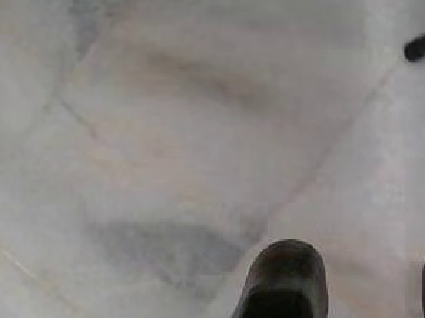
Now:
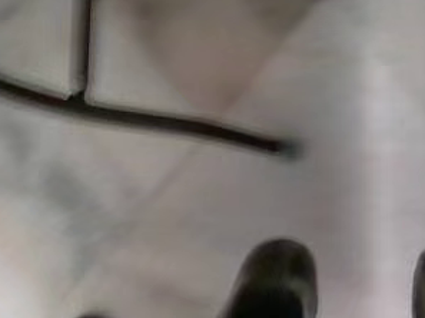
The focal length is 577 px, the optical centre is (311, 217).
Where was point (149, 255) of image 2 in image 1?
[148, 25]
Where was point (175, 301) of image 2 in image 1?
[174, 65]
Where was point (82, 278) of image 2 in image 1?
[86, 51]
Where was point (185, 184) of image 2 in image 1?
out of view
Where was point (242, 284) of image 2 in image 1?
on the gripper
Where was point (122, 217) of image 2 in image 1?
out of view
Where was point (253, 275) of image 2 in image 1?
on the gripper
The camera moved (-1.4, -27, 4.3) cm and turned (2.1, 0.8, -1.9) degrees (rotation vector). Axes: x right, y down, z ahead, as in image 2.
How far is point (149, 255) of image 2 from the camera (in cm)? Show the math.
In image 1: (148, 25)
Lens distortion: small
Corrected for the turn = (148, 25) rotated by (-2.1, -0.8, 1.9) degrees = (147, 42)
Shift in y = 42 - 255 = -213 px
Pixels from centre = 42 - 217 = -175 px
Depth = (focal length * move down - pixels from centre * move ahead) / shift = (577 * (-27) - (-175) * 4.3) / (-213) = (-15579 - (-752.5)) / (-213) = -14826.5 / (-213) = 69.6 cm
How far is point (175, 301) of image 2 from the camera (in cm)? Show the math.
In image 1: (174, 65)
Lens distortion: small
Corrected for the turn = (174, 65) rotated by (-2.1, -0.8, 1.9) degrees = (171, 82)
Shift in y = 82 - 301 = -219 px
Pixels from centre = 82 - 217 = -135 px
Depth = (focal length * move down - pixels from centre * move ahead) / shift = (577 * (-27) - (-135) * 4.3) / (-219) = (-15579 - (-580.5)) / (-219) = -14998.5 / (-219) = 68.5 cm
